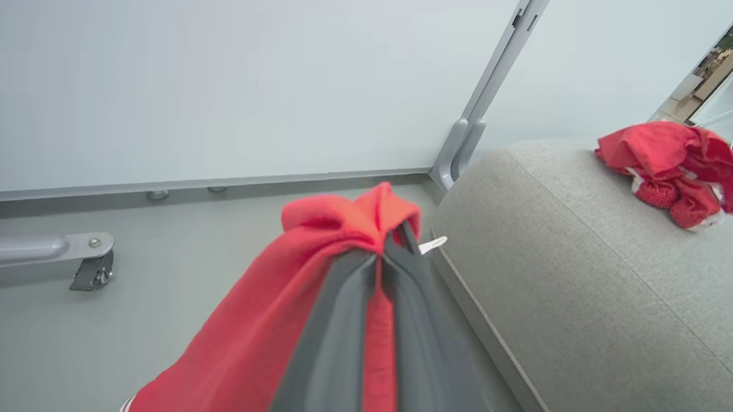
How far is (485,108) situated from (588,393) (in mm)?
622

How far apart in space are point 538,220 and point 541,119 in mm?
622

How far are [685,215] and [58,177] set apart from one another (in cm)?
91.5

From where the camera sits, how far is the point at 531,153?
49.8 cm

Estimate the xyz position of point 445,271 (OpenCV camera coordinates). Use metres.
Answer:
(0.152, 0.125, 0.604)

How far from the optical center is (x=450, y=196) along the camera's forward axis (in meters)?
0.589

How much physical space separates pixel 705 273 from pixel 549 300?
176 mm

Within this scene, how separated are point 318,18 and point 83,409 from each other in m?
0.623

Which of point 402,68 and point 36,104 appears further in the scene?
point 402,68

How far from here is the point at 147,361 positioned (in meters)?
0.443

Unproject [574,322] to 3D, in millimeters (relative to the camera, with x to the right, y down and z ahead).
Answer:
(261, 146, 390)

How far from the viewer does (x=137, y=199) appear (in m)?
0.618

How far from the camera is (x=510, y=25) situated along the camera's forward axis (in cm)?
63.3

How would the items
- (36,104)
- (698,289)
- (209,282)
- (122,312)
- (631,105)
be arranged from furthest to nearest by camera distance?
(631,105) → (209,282) → (122,312) → (36,104) → (698,289)

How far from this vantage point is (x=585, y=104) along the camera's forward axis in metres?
0.949

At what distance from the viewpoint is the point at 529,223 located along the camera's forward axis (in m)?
0.444

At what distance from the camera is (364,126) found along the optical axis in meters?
0.666

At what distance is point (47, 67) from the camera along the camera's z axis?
0.377m

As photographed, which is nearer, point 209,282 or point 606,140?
point 606,140

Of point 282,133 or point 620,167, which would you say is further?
point 282,133

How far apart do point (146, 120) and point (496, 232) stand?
0.571m

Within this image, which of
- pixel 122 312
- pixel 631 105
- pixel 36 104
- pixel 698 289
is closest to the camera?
pixel 698 289

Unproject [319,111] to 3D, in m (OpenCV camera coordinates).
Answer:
(-0.088, -0.182, 0.594)
